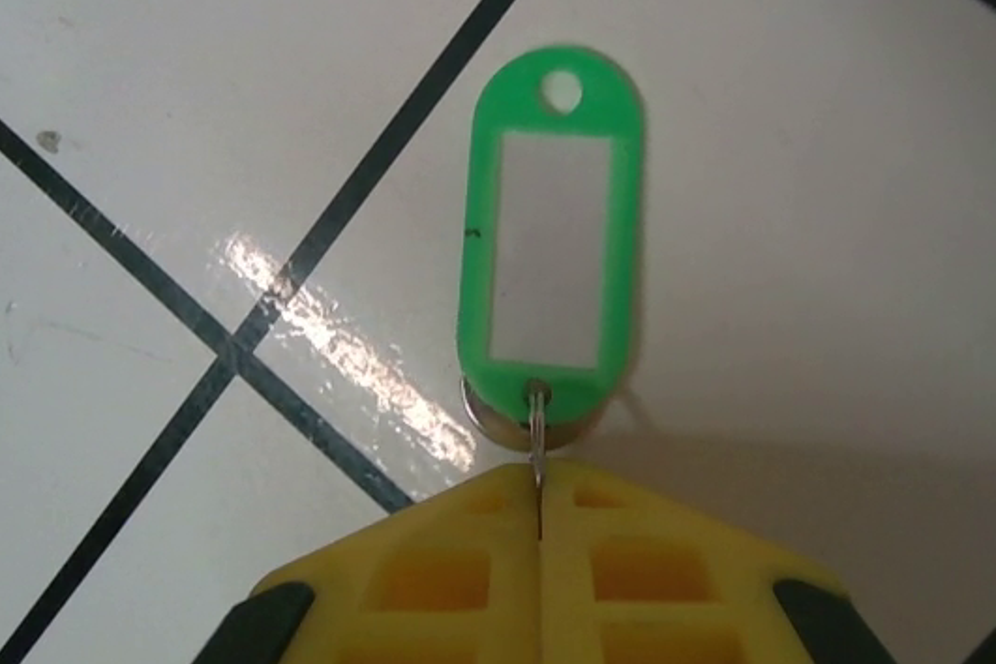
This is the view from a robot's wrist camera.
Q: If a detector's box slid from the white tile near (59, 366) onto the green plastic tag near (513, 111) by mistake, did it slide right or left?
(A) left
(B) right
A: B
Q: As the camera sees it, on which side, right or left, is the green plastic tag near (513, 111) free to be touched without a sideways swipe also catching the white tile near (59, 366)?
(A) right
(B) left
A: A
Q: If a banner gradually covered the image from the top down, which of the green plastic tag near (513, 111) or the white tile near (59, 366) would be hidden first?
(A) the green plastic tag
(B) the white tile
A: A
